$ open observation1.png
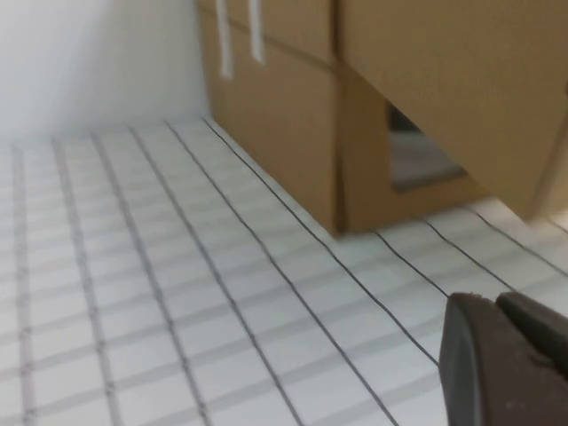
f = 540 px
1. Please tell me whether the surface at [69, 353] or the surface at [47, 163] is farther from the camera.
The surface at [47, 163] is the farther one.
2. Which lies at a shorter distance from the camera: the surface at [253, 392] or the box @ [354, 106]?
The surface at [253, 392] is closer.
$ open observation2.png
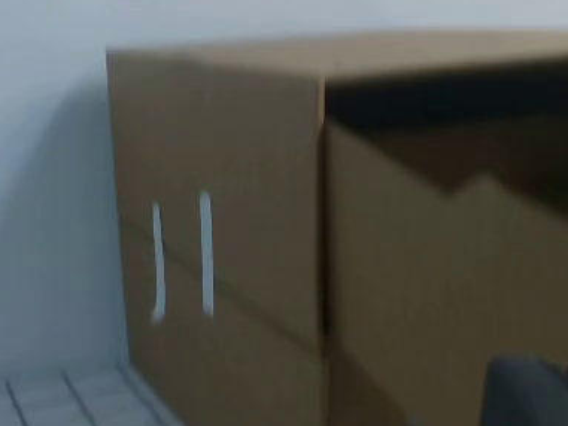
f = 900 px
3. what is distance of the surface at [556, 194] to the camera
59 cm or so.
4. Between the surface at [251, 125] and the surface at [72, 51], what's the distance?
It comes to 23 cm.
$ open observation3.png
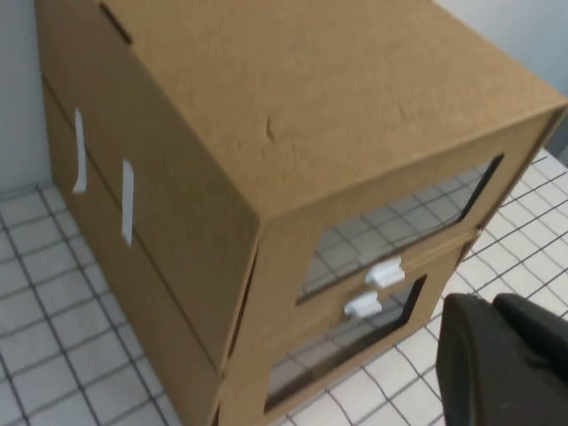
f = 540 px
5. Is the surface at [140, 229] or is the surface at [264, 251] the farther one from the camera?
The surface at [140, 229], I'd say.
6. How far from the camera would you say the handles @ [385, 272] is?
Close to 39 cm.
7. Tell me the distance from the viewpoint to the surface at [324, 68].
34 cm.
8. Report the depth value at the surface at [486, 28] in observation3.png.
About 74 cm.
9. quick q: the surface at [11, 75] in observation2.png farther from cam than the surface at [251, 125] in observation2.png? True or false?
True.
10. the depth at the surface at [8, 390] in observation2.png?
67 cm or so.
